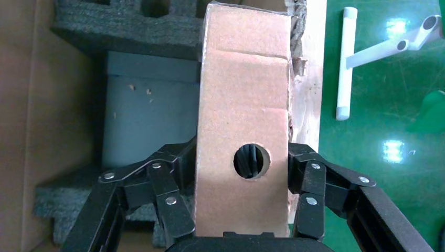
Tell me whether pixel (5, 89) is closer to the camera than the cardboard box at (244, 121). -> no
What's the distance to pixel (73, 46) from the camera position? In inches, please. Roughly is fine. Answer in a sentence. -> Pixel (73, 46) has a depth from the camera of 14 inches.
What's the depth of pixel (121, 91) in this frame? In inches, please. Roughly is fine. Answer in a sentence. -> Pixel (121, 91) lies at roughly 17 inches from the camera.
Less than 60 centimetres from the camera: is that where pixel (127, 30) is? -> yes
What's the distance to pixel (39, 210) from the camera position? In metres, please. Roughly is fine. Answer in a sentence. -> In this image, the depth of pixel (39, 210) is roughly 0.31 metres.
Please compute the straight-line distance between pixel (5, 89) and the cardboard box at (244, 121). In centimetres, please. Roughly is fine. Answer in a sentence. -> The Euclidean distance from pixel (5, 89) to the cardboard box at (244, 121) measures 29 centimetres.
